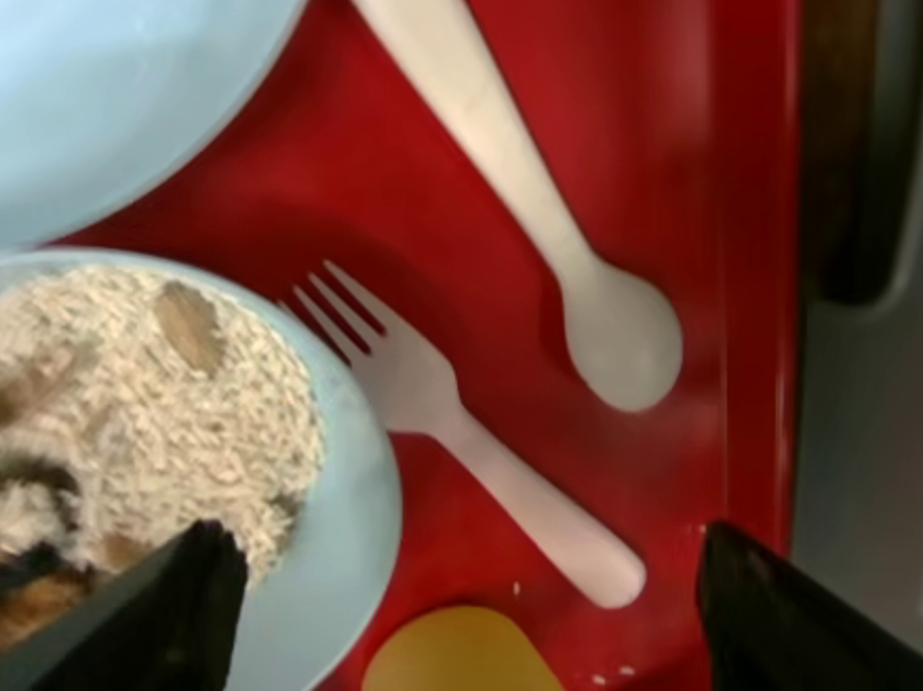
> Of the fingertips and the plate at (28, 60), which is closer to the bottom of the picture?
the fingertips
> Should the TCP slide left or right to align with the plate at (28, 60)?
left
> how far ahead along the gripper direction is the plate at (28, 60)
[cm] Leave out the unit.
7.6
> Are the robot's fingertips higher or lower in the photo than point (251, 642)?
higher
